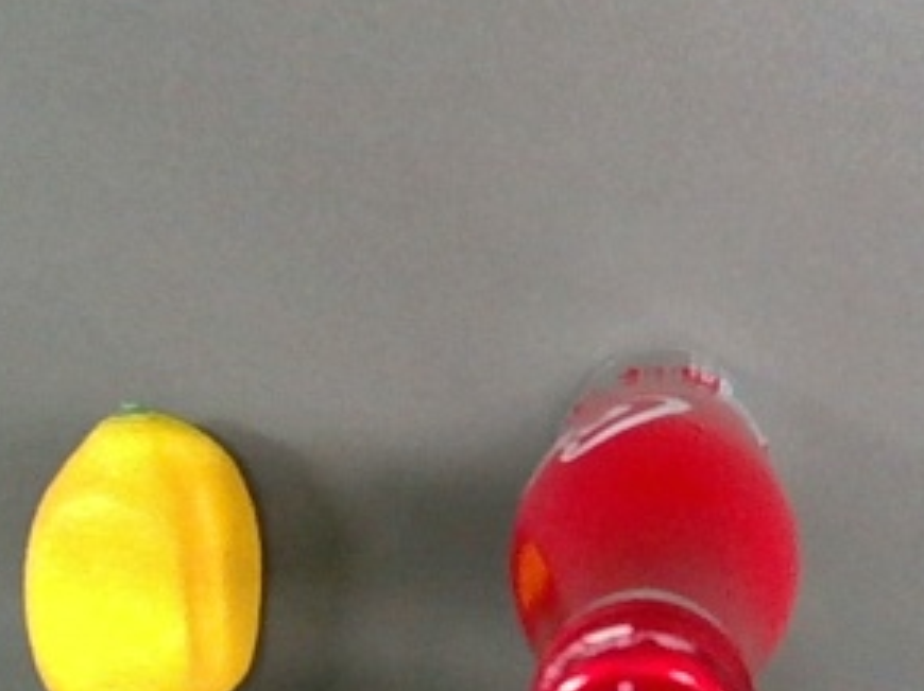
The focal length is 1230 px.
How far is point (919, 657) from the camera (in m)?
0.319
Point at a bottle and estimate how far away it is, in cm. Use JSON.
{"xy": [657, 520], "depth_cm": 17.9}
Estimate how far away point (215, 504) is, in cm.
29.0
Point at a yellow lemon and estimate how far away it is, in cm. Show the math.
Position in the image: (141, 562)
Edges: (27, 569), (259, 569)
Span in the image = 259 - 27 = 232 px
Actual span ≈ 5.2 cm
Depth = focal length × actual span / span in the image = 1230 × 5.2 / 232 = 27.6 cm
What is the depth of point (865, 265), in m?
0.309
